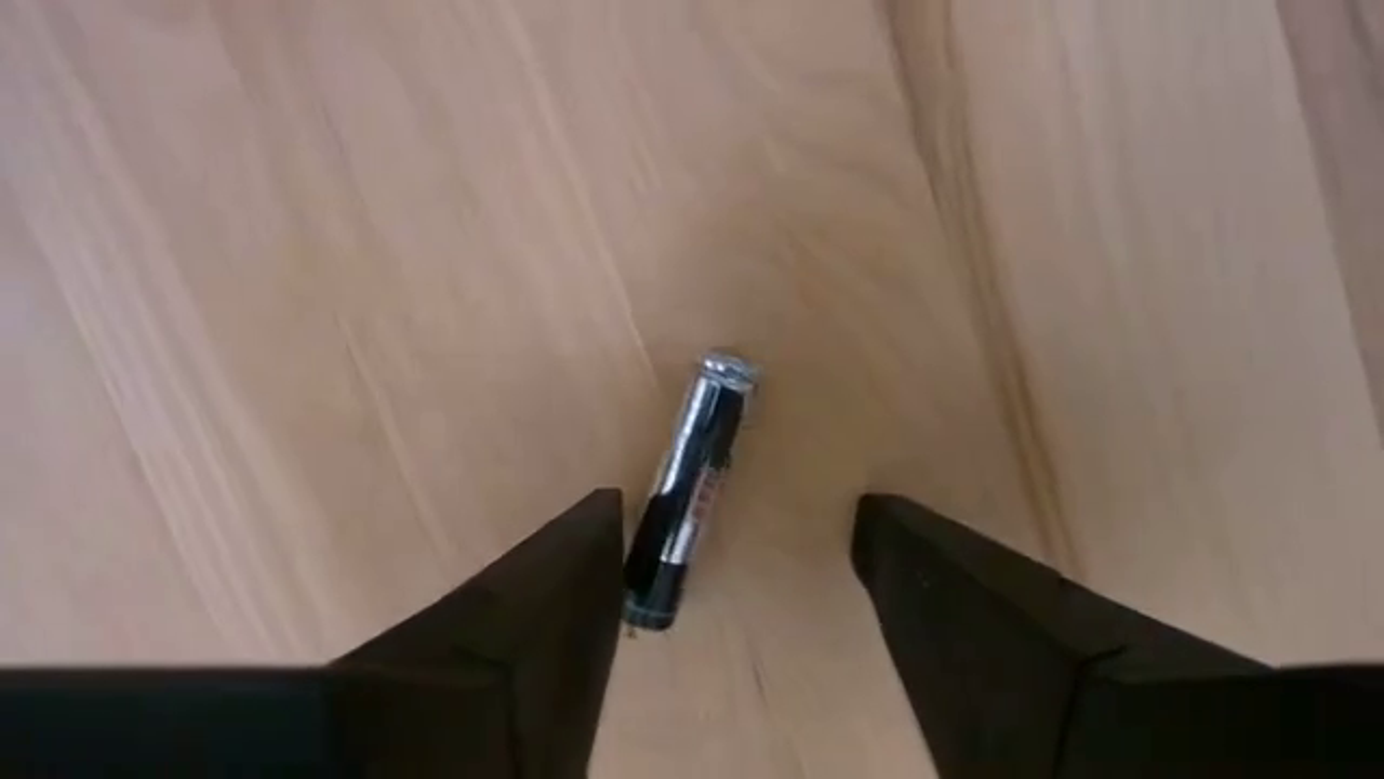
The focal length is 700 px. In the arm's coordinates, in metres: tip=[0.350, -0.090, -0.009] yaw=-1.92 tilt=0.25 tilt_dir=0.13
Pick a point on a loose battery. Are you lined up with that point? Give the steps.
Loose battery: at (690, 496)
Going straight down, the gripper lands at: (762, 519)
Offset right in the image ≈ -0.010 m
Offset up in the image ≈ 0.006 m
Image right, in the arm's axes = (cos(yaw), sin(yaw)) = (cos(-1.92), sin(-1.92)) = (-0.342, -0.940)
Image up, in the arm's axes = (-sin(yaw), cos(yaw)) = (0.940, -0.342)
Move = offset right · image right + offset up · image up = -0.010 · (-0.342, -0.940) + 0.006 · (0.940, -0.342) = (0.009, 0.007) m
Target = tip + move = (0.350, -0.090) + (0.009, 0.007) = (0.359, -0.083) m
Distance to move = √(0.009² + 0.007²) = 0.011 m
Lined up (within 0.02 m)? 0.011 < 0.02, so yes
